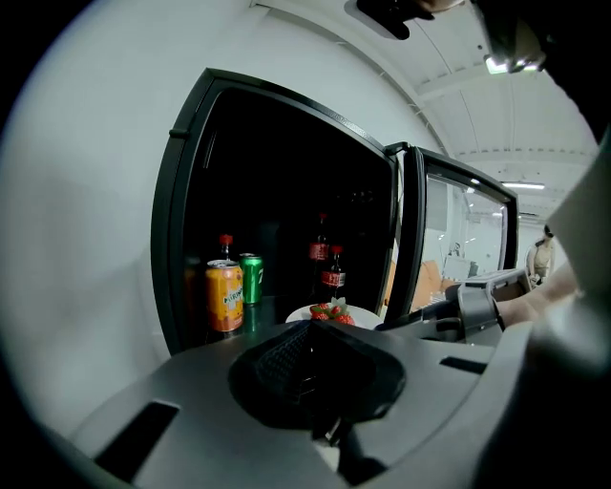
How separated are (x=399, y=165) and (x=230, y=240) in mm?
385

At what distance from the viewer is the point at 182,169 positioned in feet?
0.329

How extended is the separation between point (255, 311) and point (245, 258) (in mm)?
123

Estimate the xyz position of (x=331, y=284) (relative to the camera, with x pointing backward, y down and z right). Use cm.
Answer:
(-31.8, 8.7, 5.5)

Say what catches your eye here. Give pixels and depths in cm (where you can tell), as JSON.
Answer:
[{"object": "green can", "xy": [251, 278], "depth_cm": 30.6}, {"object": "plate", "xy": [362, 316]}, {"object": "orange can", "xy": [223, 296], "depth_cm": 19.3}]

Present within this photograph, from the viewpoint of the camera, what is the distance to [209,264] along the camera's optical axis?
0.646 feet

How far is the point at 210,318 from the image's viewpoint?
19.1cm

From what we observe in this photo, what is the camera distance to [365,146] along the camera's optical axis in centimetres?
20.3

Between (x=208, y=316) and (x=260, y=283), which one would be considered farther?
(x=260, y=283)

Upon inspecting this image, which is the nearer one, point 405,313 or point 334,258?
point 405,313

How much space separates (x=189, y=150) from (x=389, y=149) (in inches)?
12.75

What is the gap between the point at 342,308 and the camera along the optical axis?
0.705 feet

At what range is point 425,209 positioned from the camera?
8.40 inches

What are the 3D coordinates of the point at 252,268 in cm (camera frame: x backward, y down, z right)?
(-30.5, 5.1, -12.1)

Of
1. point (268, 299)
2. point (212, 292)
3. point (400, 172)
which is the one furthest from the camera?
point (268, 299)

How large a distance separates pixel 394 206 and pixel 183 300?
362mm

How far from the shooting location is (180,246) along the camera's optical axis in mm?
109

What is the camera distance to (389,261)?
27.3cm
